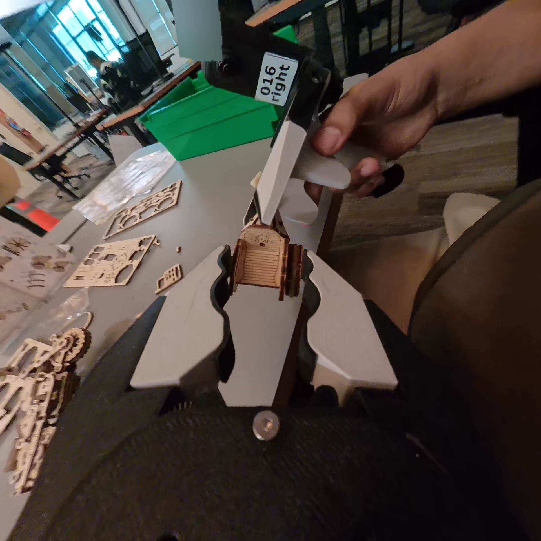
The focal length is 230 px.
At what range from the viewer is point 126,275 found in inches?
12.87

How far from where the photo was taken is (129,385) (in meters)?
0.062

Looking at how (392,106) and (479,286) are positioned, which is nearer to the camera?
(479,286)

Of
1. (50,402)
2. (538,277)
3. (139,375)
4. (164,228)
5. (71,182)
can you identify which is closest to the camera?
(139,375)

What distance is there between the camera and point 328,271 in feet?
0.359

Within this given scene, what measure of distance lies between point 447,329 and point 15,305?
20.94 inches

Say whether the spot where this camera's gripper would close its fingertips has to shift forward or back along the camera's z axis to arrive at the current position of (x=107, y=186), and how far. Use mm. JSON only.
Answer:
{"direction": "forward", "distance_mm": 496}

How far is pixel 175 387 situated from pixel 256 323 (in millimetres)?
137

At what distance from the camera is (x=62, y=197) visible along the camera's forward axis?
13.108 feet

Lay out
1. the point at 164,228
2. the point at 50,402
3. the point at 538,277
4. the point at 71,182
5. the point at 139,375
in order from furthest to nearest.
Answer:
the point at 71,182, the point at 164,228, the point at 50,402, the point at 538,277, the point at 139,375

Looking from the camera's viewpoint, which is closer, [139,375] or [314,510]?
[314,510]

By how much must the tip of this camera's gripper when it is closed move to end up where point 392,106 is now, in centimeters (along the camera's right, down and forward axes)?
(9.6, -11.4, 2.5)

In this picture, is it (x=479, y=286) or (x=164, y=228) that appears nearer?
(x=479, y=286)

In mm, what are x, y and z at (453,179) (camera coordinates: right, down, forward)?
(881, -439, 1093)

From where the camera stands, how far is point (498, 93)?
0.607 feet

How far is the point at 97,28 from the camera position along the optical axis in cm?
496.9

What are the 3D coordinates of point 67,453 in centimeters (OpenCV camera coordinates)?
(-4.4, 3.9, 4.9)

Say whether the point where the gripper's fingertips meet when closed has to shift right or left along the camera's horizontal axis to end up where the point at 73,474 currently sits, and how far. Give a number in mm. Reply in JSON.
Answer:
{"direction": "left", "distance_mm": 40}

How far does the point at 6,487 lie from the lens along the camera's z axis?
195 mm

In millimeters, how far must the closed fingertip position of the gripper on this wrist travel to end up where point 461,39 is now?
213

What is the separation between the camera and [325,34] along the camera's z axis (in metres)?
1.255

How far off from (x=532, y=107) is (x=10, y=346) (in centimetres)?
69.5

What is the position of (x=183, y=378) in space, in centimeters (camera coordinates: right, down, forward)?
(-2.4, 3.0, 6.3)

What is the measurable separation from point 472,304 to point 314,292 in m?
0.092

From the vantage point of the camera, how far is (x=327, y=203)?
0.817ft

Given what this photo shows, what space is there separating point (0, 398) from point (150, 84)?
3.040 meters

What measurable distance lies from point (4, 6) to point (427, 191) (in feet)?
24.745
